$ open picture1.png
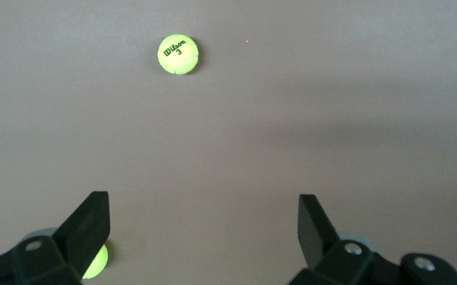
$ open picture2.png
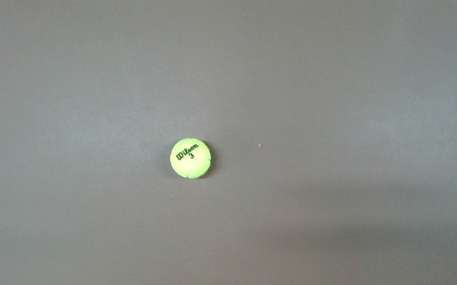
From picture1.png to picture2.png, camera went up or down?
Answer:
Up.
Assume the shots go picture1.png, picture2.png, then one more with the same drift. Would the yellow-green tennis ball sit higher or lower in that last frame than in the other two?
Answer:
Lower.
